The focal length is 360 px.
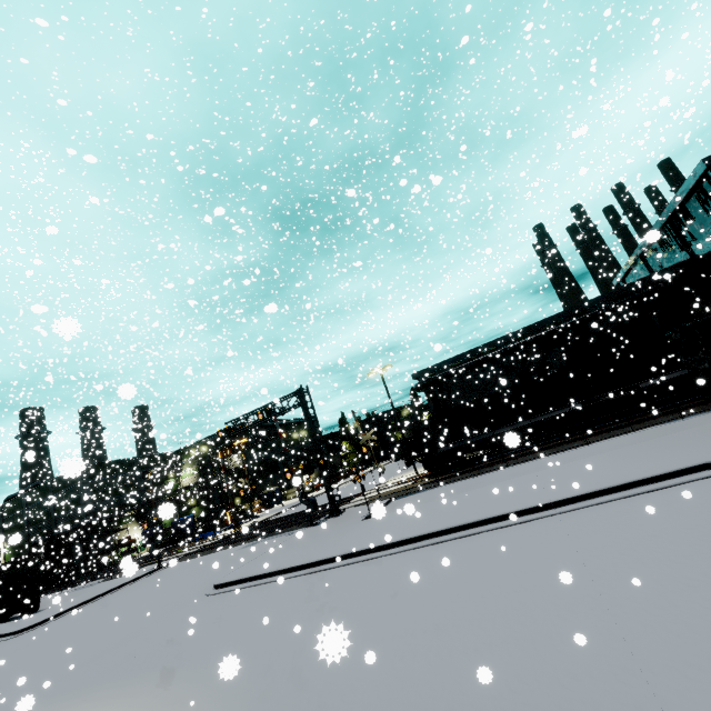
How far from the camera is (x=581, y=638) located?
9.52 feet

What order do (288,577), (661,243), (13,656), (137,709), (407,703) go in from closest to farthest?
(407,703) < (137,709) < (288,577) < (13,656) < (661,243)

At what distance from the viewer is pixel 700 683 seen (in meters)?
3.71

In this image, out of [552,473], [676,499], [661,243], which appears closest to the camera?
[676,499]

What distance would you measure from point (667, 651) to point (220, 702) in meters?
7.15

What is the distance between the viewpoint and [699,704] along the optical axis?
138 inches

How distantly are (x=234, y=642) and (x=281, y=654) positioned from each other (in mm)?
2299

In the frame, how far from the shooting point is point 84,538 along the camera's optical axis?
5038cm

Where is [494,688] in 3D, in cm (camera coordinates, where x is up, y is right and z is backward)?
(-431, 181, -461)

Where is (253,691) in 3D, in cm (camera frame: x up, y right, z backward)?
(-612, -185, -647)

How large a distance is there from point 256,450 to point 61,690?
54432 millimetres

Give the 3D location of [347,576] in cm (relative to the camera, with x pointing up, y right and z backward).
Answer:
(-694, -26, -1119)

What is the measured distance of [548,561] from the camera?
756 cm

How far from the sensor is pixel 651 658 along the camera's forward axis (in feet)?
13.9

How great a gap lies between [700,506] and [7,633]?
3460cm

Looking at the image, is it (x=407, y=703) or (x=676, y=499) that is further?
(x=676, y=499)

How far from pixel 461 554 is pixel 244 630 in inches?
243

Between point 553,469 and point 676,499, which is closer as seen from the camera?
point 676,499

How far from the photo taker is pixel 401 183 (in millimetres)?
7547

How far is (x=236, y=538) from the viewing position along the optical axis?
31.2 m

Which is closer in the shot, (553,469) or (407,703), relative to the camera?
(407,703)

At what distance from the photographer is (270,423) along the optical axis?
2618 inches

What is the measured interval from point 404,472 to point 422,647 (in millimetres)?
32526
